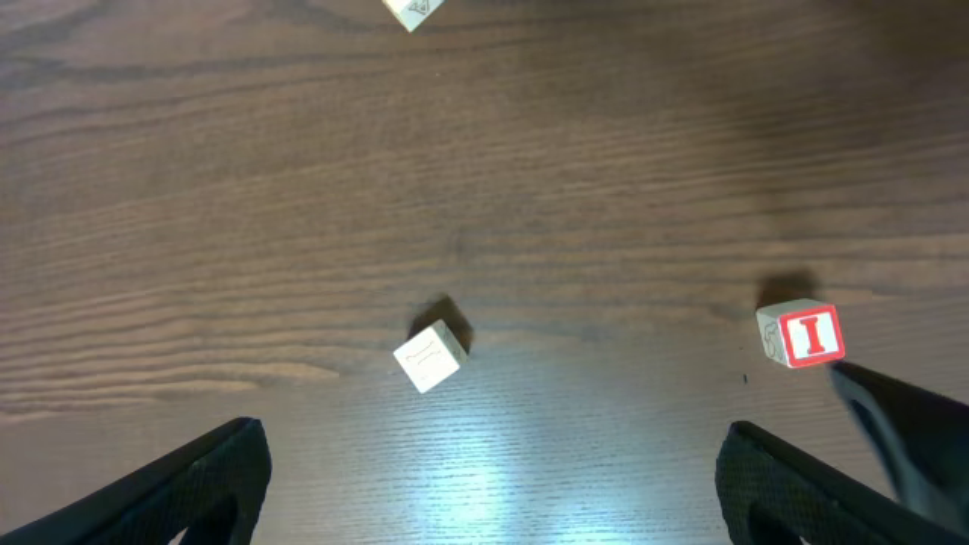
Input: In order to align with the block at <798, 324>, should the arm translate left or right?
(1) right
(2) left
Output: (1) right
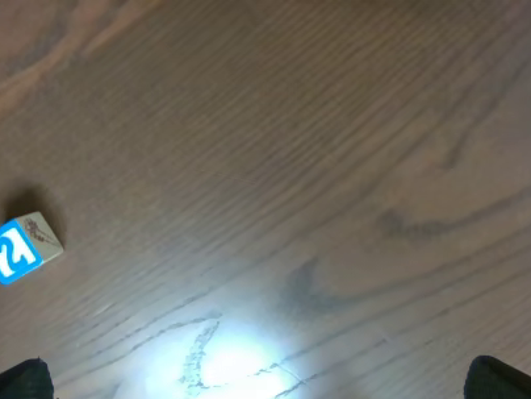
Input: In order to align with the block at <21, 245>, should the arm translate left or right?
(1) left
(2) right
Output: (1) left
